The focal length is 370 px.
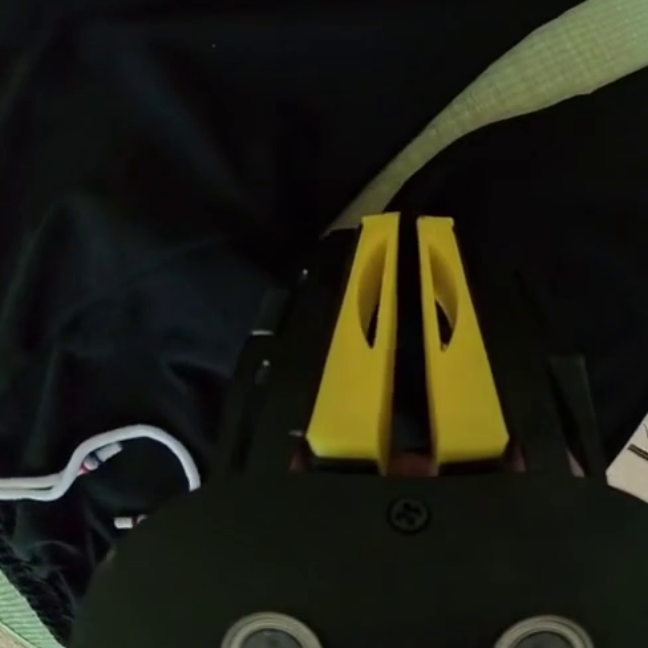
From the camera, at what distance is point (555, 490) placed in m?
0.05

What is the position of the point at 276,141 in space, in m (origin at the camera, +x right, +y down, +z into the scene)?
(-0.030, -0.099, 0.192)

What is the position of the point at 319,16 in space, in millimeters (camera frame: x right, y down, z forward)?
(-12, -180, 175)

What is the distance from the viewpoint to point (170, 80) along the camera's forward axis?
0.17 meters

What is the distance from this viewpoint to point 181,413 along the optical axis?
8.34 inches

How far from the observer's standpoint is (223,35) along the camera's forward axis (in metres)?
0.17

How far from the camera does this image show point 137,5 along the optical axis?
0.16 meters

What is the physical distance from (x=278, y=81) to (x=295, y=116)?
0.02m

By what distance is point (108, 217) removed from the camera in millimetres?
186

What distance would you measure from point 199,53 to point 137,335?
0.16m

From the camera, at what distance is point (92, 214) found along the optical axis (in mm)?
184

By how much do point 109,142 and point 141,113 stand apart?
0.03 metres

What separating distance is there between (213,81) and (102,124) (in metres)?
0.07

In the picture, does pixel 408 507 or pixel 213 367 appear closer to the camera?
pixel 408 507

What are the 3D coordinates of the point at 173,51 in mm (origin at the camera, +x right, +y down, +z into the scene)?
(-96, -147, 171)

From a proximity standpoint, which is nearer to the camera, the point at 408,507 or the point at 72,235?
the point at 408,507

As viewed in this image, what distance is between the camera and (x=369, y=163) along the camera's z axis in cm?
20.2

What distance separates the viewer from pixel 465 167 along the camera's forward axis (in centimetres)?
21.2

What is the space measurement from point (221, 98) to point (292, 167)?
0.192 ft

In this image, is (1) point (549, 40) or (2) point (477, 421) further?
(1) point (549, 40)

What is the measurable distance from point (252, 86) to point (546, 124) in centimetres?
20.5
